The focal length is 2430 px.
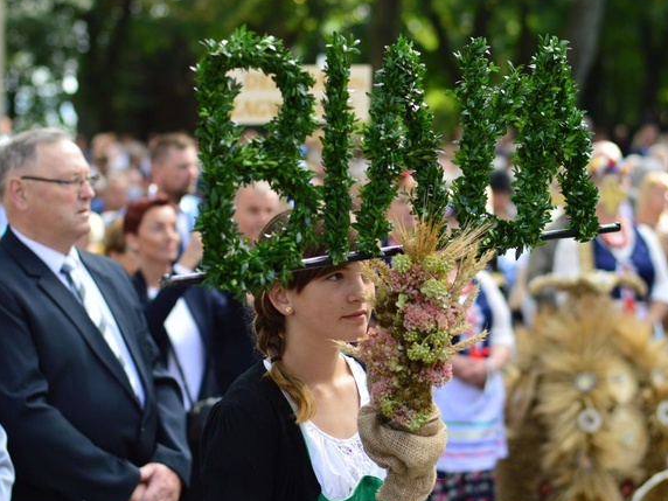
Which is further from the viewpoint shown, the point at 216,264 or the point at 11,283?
the point at 11,283

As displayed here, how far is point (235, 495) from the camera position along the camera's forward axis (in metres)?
5.81

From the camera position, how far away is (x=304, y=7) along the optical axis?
51.3m

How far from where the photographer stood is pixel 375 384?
5.52 meters

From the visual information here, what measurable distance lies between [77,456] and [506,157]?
2286cm

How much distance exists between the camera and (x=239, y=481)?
229 inches

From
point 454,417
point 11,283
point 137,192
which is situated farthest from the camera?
point 137,192

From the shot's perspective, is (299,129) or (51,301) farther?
(51,301)

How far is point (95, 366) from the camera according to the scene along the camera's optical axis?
8.60m

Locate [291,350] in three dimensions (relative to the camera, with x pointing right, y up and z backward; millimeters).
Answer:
(-109, -258, -6241)

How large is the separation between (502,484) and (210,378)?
10.1 ft

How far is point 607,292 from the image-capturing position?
14554 millimetres

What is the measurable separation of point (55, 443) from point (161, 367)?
1380 millimetres

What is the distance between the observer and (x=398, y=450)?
544cm

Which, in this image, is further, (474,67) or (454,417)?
(454,417)

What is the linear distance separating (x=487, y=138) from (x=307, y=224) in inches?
21.6

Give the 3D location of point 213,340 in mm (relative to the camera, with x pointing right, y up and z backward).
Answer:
(-564, -419, -11336)

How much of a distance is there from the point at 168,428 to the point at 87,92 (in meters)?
57.9

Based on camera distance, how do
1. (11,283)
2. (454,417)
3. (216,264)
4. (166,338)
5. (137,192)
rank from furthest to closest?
(137,192), (454,417), (166,338), (11,283), (216,264)

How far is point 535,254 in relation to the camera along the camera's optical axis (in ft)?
49.9

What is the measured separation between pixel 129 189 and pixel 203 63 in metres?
15.6

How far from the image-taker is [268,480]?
5859 millimetres

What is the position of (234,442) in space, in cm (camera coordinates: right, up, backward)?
(-24, -46, -587)
